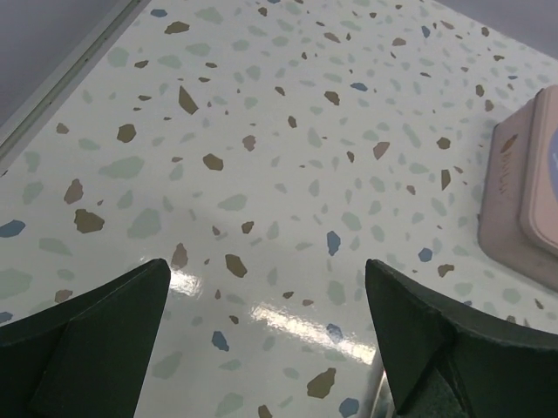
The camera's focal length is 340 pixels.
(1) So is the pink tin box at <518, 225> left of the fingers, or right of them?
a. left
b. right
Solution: b
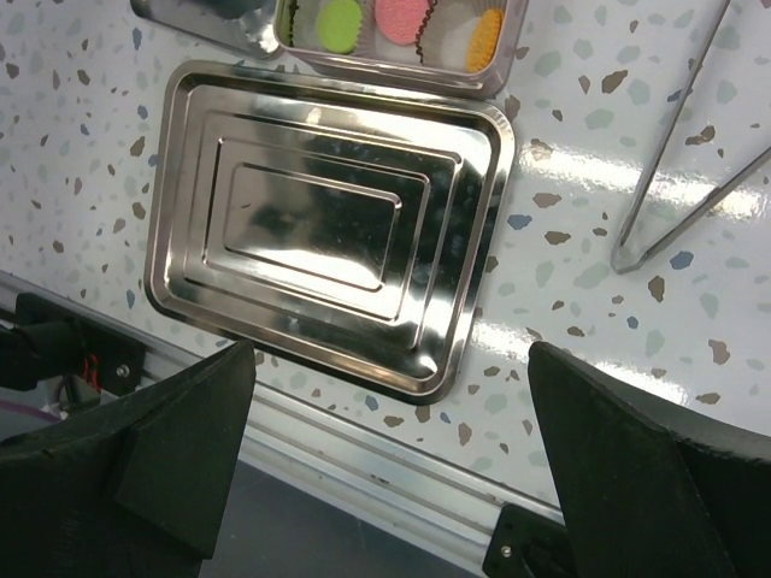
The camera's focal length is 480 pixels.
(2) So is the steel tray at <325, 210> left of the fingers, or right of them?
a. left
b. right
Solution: a
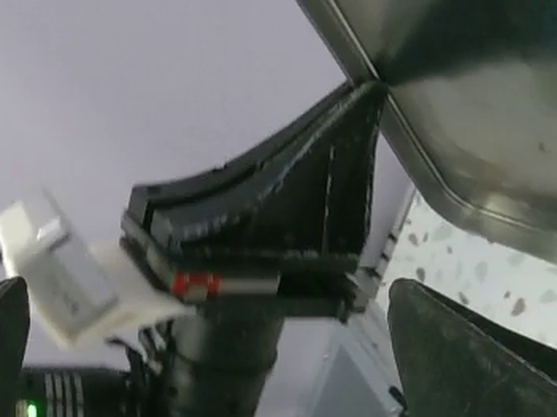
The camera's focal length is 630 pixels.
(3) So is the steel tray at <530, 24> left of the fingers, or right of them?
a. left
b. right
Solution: b
